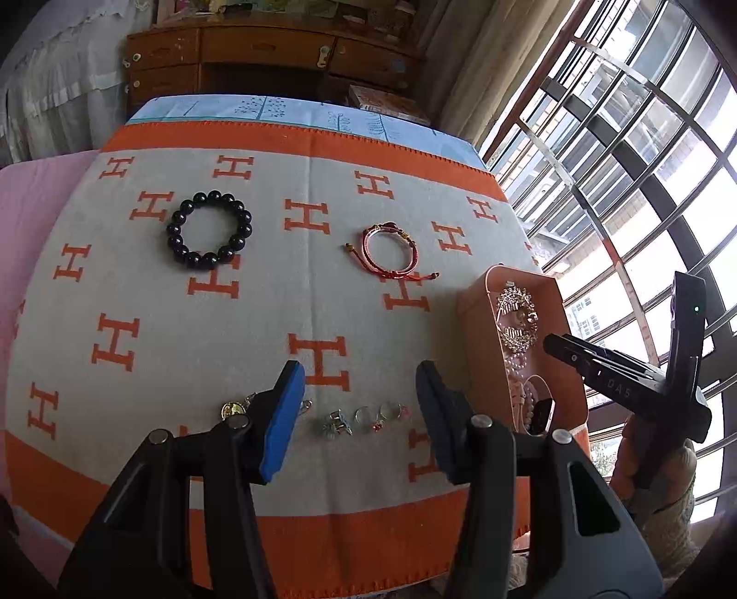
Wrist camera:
(1) how far away is the point at column 593, row 365 from the camera in this shot
Solution: 0.146 meters
(2) Estimate depth: the point at column 167, row 137.
Solution: 0.287 meters
(3) Checking: how far is the point at column 128, row 384 from my camera right now?
Solution: 0.151 meters
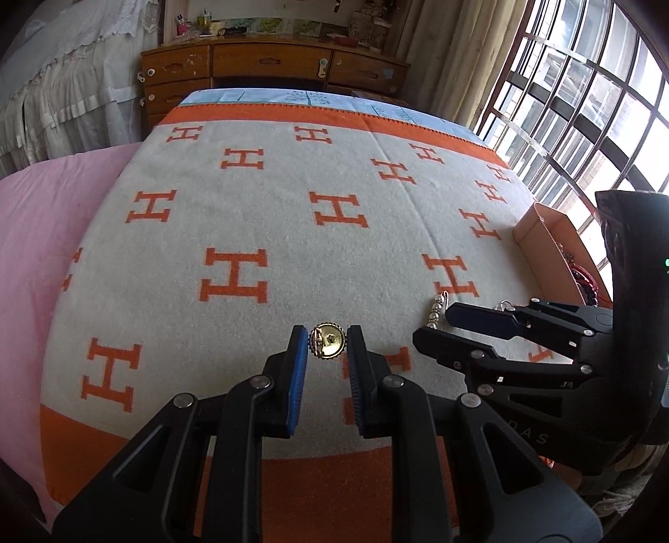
(4) how far away is the point at column 492, row 359 from the camera in this shot
Solution: 0.098 meters
(5) Estimate depth: the point at column 420, row 155.
Solution: 0.336 meters
(6) Checking: how far is the point at column 522, row 115 from my camera right now?
Solution: 0.610 meters
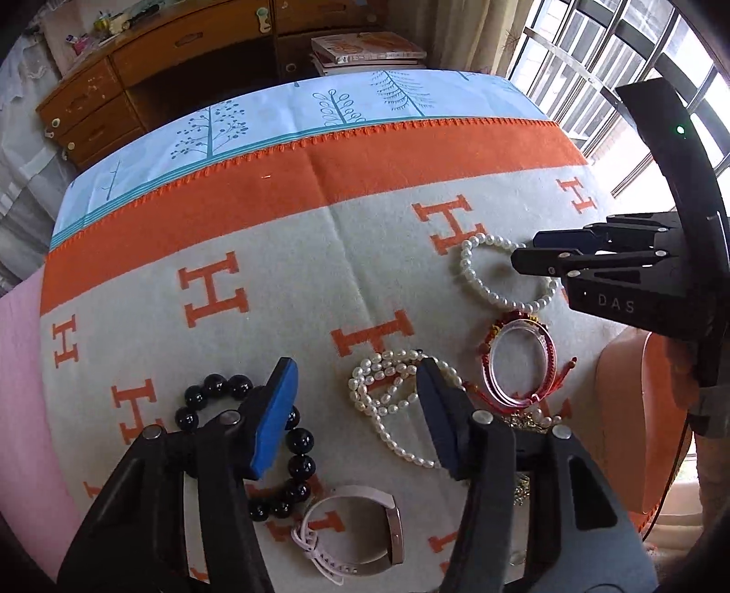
(7) how far away is the point at column 419, row 145 from the camera in this shot
Solution: 0.219 meters
(8) Estimate depth: the point at column 246, row 65.
Solution: 0.628 meters
(9) Checking: how far is the point at column 372, row 323 from my camera right now?
Solution: 0.164 meters
